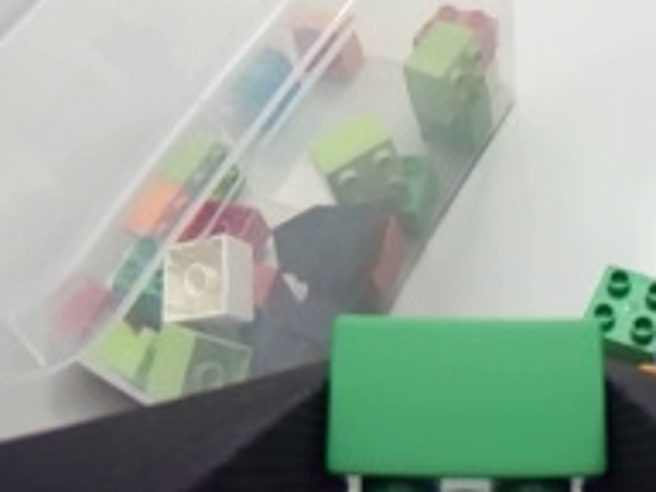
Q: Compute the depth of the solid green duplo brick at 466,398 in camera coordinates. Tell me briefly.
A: 8.6 cm from the camera.
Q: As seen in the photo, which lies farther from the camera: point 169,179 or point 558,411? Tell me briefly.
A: The farther one is point 169,179.
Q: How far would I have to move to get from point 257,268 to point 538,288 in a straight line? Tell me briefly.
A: Estimated: 13.7 cm.
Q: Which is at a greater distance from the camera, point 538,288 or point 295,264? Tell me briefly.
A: My answer is point 538,288.
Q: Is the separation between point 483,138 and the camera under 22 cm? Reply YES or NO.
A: NO
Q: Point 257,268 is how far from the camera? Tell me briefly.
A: The depth is 23.1 cm.
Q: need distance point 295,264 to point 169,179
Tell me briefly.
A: It's about 9.0 cm.
